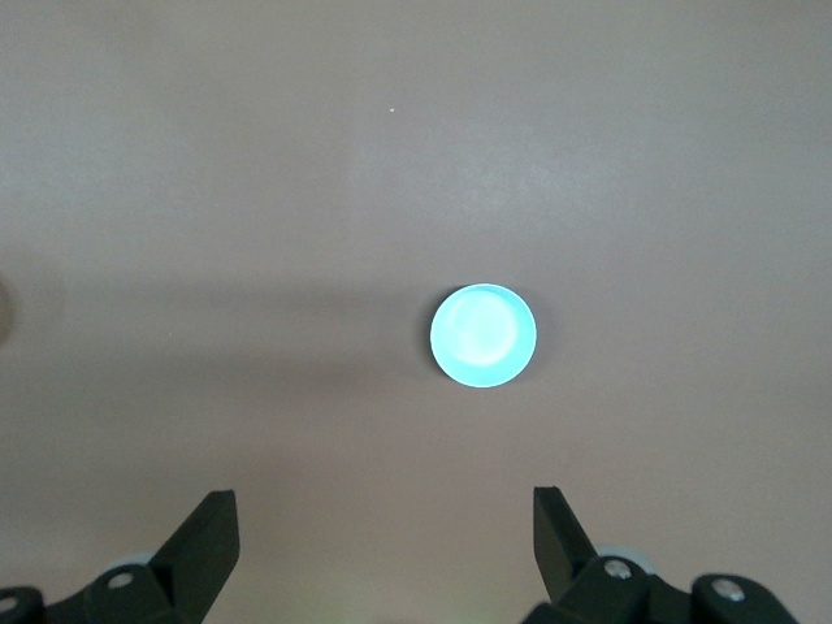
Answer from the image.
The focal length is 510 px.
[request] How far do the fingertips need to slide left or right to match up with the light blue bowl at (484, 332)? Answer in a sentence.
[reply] The left/right gap between the gripper fingers and the light blue bowl at (484, 332) measures 92 mm right.
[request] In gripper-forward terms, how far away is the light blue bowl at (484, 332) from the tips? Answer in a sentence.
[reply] Only counting the approach direction, the light blue bowl at (484, 332) is forward of the fingertip plane by 436 mm.
